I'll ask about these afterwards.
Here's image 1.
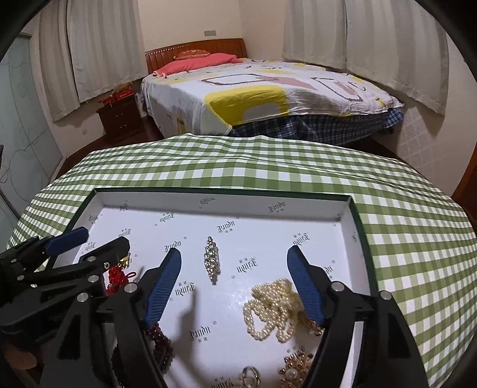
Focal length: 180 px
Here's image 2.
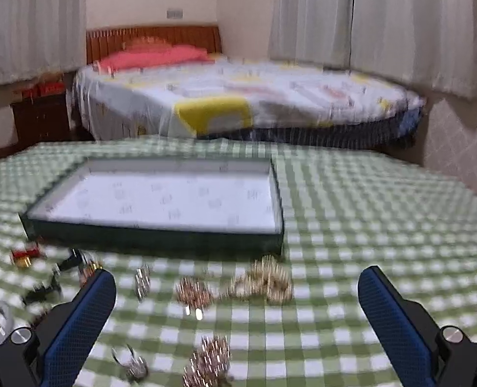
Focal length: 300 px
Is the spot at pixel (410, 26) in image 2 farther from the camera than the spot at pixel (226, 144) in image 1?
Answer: Yes.
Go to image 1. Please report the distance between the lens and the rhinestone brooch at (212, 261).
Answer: 6.3 in.
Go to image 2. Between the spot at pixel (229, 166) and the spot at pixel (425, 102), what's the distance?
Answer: 57.6 in.
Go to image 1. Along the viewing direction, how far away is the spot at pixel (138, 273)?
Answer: 6.2 in.
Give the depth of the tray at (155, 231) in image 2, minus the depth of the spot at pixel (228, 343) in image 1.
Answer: 7.7 in.
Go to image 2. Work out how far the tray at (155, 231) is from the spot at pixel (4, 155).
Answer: 98.9 in.
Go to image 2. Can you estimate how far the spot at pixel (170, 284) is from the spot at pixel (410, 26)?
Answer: 67.6 in.
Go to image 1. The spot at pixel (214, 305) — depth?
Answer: 5.3 in.
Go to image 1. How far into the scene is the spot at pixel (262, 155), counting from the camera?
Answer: 12.4 in.
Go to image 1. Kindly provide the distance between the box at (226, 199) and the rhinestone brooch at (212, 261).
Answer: 2.5 in.
